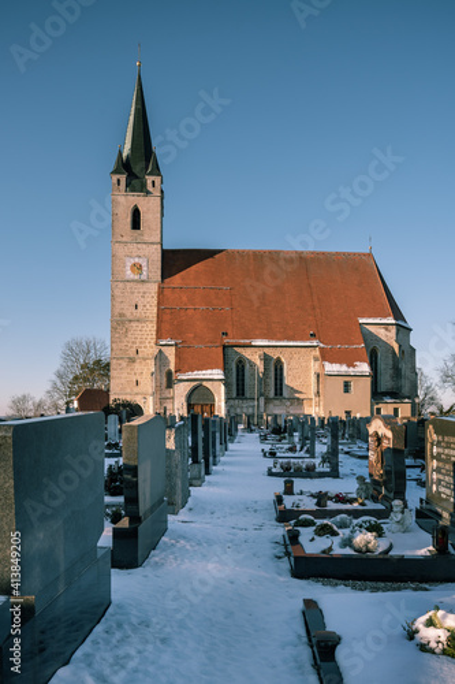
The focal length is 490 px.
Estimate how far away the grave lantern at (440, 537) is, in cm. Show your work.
Edges: (440, 524), (441, 554)
True size ≈ 36.0 cm
Size in pixels = √((441 − 440)² + (554 − 524)²) = 30 px
Distance = focal length × true size / size in pixels = 490 × 36.0 / 30 = 588.0 cm
